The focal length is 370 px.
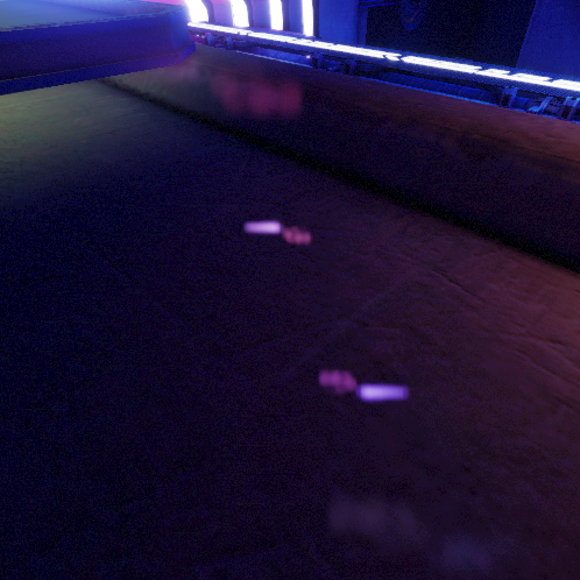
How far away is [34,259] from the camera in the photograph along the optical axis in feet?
6.86

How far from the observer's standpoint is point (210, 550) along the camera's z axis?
101cm

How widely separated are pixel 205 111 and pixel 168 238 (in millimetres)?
2106

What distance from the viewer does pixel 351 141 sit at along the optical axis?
2.68 metres

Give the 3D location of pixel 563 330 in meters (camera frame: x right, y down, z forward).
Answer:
(1.17, 0.17, 1.51)

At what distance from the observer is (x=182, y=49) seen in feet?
13.1

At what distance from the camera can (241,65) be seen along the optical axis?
382 centimetres

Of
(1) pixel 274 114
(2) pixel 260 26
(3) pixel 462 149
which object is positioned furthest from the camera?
(2) pixel 260 26

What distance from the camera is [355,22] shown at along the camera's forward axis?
25.6m

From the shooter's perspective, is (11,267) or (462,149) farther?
(462,149)

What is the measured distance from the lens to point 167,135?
11.4 ft

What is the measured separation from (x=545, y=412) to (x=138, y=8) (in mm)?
5757

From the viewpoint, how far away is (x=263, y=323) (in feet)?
5.39

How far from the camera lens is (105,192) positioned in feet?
8.71

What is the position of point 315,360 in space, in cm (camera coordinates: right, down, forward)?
(10, 28, 147)

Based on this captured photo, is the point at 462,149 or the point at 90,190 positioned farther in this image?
the point at 90,190

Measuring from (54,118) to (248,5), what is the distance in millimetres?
21493

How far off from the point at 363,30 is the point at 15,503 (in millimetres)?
33165

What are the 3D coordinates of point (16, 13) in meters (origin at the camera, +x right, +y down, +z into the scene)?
(-3.54, -3.61, 5.21)

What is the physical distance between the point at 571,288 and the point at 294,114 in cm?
233

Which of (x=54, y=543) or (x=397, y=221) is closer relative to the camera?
(x=54, y=543)

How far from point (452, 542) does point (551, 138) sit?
226cm

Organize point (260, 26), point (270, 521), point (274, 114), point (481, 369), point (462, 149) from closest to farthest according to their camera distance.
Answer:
point (270, 521)
point (481, 369)
point (462, 149)
point (274, 114)
point (260, 26)
